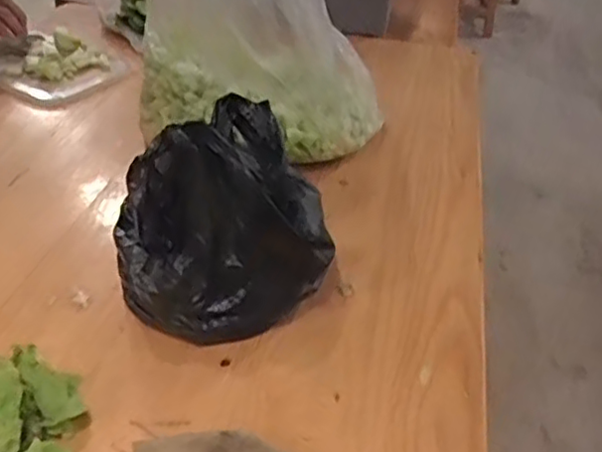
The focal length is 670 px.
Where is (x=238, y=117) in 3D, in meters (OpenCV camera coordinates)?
(-0.043, -0.075, 0.463)

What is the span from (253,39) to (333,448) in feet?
0.966

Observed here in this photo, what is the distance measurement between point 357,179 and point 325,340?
20.6cm

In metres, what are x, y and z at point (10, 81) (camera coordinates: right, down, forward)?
(-0.315, -0.156, 0.725)

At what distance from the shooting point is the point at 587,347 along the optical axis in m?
1.678

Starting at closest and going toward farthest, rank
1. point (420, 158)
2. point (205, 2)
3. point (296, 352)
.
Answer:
point (296, 352), point (205, 2), point (420, 158)

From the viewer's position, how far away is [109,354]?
42.3 centimetres

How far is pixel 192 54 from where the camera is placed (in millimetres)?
576

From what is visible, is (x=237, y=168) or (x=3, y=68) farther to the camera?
(x=3, y=68)

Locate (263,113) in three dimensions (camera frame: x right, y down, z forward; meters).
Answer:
(-0.026, -0.078, 0.464)

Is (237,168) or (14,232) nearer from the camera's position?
(237,168)

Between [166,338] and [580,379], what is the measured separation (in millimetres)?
1272

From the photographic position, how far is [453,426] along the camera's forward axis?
15.24 inches

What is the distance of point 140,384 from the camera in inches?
15.91

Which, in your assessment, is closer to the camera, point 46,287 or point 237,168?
point 237,168

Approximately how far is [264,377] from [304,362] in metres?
0.028

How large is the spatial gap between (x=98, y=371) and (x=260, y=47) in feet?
0.846

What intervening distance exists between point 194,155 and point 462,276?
22.4 centimetres

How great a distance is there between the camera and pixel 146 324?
17.55 inches

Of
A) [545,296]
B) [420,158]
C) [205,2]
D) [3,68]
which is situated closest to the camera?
[205,2]

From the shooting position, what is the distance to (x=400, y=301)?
478 mm

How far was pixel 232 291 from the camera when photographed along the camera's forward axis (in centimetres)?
41.8

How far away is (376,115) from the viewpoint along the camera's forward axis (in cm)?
66.5
